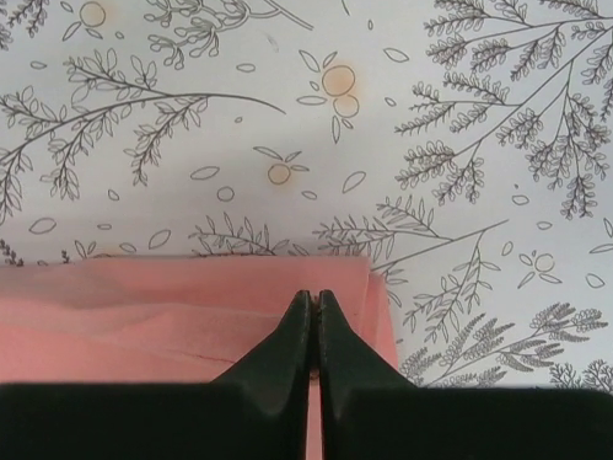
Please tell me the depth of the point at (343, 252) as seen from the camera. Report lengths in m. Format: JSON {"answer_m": 0.195}
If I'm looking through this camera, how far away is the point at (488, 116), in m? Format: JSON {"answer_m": 0.189}
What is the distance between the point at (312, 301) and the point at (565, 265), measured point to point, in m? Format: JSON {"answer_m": 0.126}
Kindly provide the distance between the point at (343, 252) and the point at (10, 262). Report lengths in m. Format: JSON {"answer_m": 0.131}
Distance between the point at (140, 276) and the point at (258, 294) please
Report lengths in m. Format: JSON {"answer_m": 0.047}
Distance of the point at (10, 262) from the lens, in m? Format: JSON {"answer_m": 0.191}
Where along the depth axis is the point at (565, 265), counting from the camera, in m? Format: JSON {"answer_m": 0.198}
